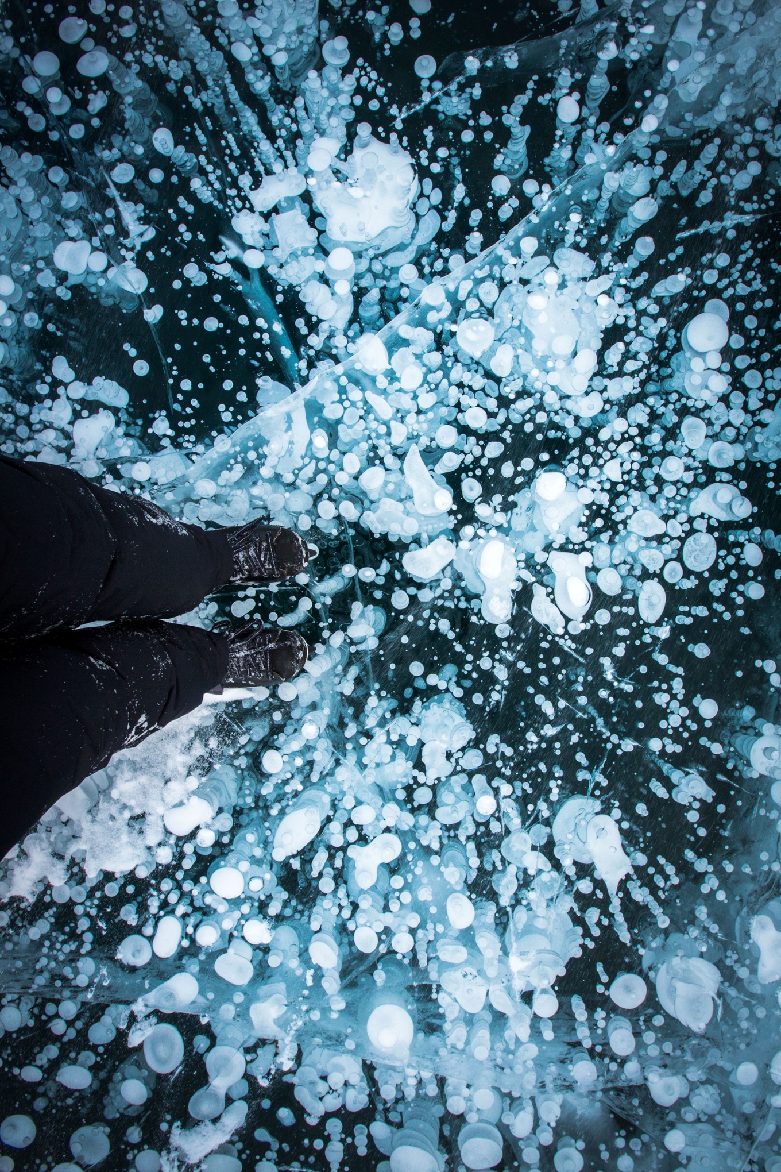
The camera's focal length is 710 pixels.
1. Quick one: is the black boot at (266,553) under 0.06 m wide?
Options: Yes | No
No
